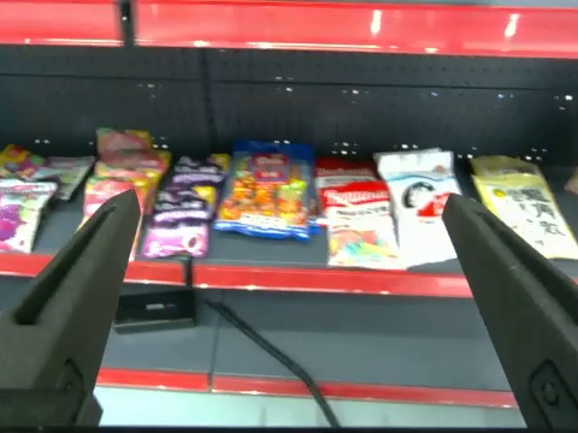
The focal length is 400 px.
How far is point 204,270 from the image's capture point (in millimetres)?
644

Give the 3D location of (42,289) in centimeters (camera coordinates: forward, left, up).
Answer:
(8.1, 5.3, -1.6)

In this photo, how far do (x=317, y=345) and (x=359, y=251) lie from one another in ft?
1.306

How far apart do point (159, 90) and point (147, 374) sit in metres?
0.639

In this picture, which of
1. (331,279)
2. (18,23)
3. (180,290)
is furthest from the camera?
(180,290)

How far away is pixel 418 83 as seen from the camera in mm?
740

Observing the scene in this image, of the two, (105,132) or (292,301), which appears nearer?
(105,132)

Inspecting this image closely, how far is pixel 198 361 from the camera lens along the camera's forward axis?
0.918 m

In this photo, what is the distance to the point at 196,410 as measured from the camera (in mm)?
933

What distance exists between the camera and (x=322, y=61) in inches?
28.03

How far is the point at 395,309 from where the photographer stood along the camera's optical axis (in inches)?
41.30

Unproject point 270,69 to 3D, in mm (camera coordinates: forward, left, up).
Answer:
(720, 36, 267)

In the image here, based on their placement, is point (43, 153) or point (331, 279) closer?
point (331, 279)

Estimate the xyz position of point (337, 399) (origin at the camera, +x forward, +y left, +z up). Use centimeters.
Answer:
(96.3, -11.6, -44.8)

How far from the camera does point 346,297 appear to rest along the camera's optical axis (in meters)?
1.055

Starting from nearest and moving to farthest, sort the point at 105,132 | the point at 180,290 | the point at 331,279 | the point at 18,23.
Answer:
the point at 18,23 < the point at 331,279 < the point at 105,132 < the point at 180,290

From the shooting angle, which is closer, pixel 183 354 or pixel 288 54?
pixel 288 54

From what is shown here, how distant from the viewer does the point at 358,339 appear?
98.9 cm

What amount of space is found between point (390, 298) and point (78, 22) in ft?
3.071

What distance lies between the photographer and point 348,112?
0.779 m

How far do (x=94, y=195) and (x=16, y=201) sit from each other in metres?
0.147

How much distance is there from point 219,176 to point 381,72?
352 mm

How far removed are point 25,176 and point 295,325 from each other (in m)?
0.694
